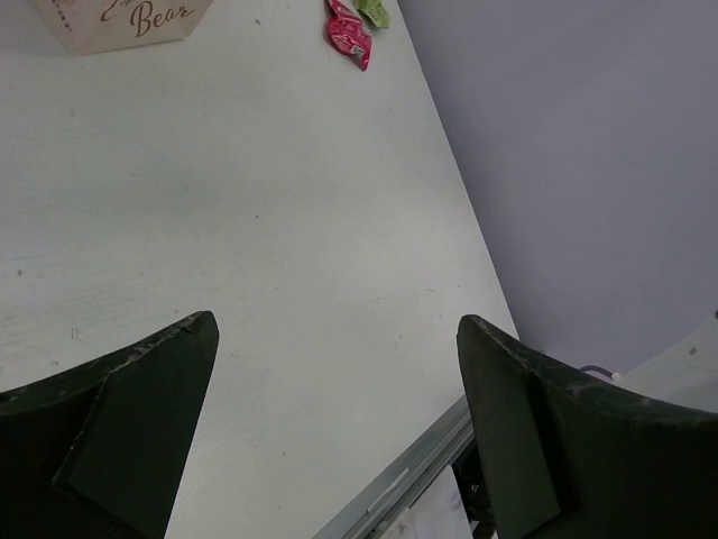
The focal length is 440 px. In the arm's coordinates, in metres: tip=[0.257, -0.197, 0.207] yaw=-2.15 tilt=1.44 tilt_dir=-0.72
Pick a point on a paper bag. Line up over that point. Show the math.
Paper bag: at (91, 27)
Where the gripper would land: (106, 401)
Offset right in the image ≈ -0.085 m
Offset up in the image ≈ 0.231 m
Image right, in the arm's axes = (cos(yaw), sin(yaw)) = (cos(-2.15), sin(-2.15)) = (-0.547, -0.837)
Image up, in the arm's axes = (-sin(yaw), cos(yaw)) = (0.837, -0.547)
Move = offset right · image right + offset up · image up = -0.085 · (-0.547, -0.837) + 0.231 · (0.837, -0.547) = (0.240, -0.055) m
Target = tip + move = (0.257, -0.197) + (0.240, -0.055) = (0.497, -0.252) m
Length of the move = √(0.240² + (-0.055)²) = 0.246 m
Already lined up (within 0.02 m)? 0.246 ≥ 0.02, so no
